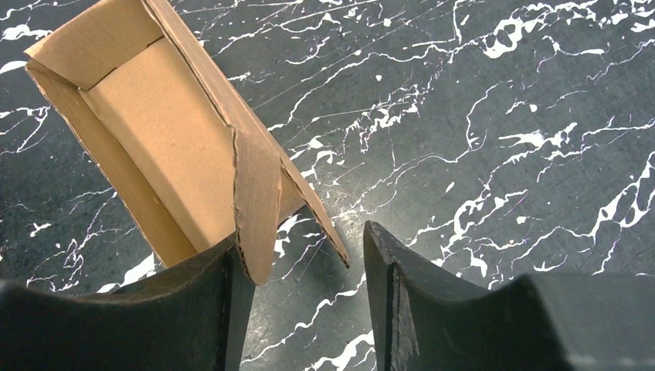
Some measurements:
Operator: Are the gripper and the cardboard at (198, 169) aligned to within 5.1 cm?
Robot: no
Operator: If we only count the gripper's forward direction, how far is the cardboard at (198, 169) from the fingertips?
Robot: about 9.3 cm
